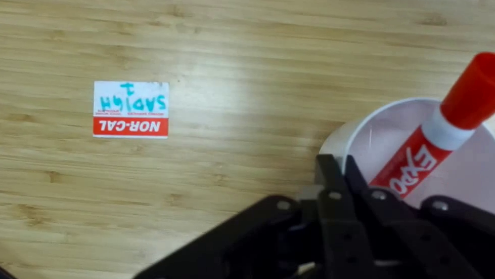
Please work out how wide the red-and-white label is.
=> 50 millimetres.
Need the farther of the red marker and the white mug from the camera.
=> The white mug.
